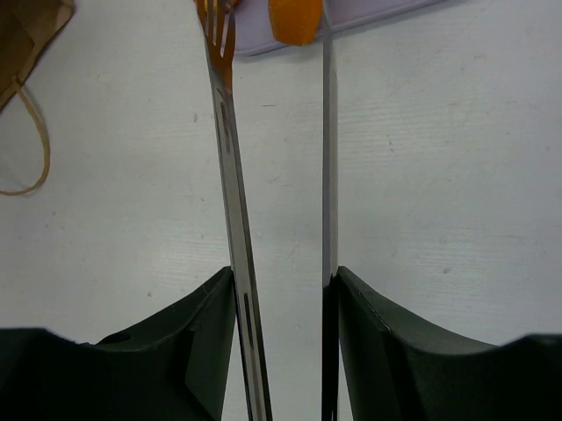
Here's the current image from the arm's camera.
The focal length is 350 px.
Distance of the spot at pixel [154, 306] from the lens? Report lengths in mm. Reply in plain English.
The spot at pixel [154, 306] is at a depth of 309 mm.
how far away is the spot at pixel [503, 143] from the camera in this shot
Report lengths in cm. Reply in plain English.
The spot at pixel [503, 143] is at a depth of 23.2 cm.
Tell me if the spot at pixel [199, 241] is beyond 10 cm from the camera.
yes
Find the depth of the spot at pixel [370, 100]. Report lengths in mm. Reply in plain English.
The spot at pixel [370, 100] appears at a camera distance of 250 mm.
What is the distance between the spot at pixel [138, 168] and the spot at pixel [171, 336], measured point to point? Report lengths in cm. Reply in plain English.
Going straight from the spot at pixel [138, 168] to the spot at pixel [171, 336] covers 26.1 cm.
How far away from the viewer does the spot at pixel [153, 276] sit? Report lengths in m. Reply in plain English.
The spot at pixel [153, 276] is at a depth of 0.306 m.
